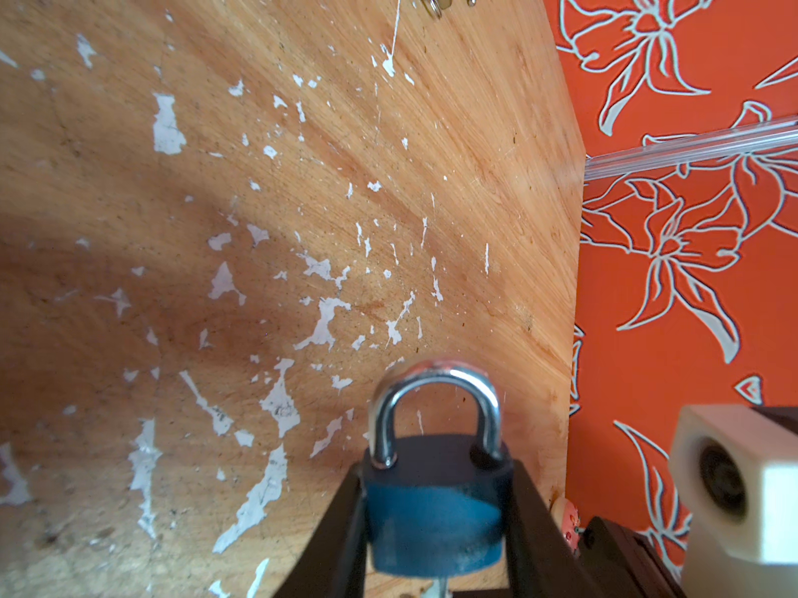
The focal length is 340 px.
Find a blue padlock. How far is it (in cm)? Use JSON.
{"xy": [436, 495], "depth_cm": 7.5}
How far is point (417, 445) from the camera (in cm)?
8.8
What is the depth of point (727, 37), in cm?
51.0
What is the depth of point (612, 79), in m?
0.606
